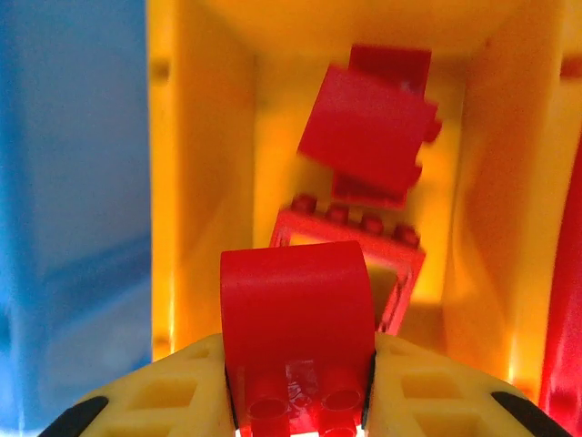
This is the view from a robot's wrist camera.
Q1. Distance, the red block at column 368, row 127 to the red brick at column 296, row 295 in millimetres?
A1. Approx. 69 mm.

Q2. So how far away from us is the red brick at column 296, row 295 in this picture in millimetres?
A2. Approx. 70 mm.

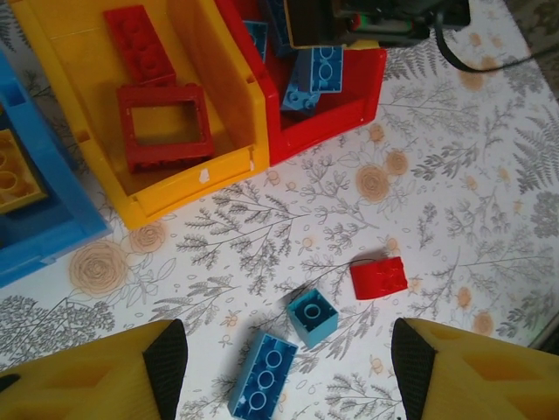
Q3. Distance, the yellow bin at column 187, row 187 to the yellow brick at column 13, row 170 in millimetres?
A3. Approx. 115 mm.

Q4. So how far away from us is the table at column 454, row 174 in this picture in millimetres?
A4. Approx. 391 mm.

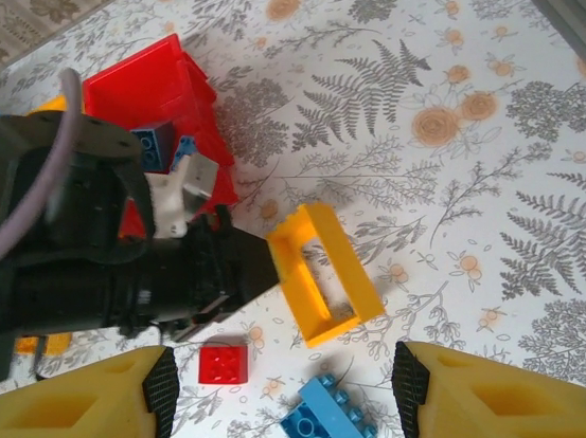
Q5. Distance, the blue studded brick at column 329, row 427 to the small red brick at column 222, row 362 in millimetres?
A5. Approx. 107 mm.

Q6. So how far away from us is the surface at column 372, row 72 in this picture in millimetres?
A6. Approx. 419 mm.

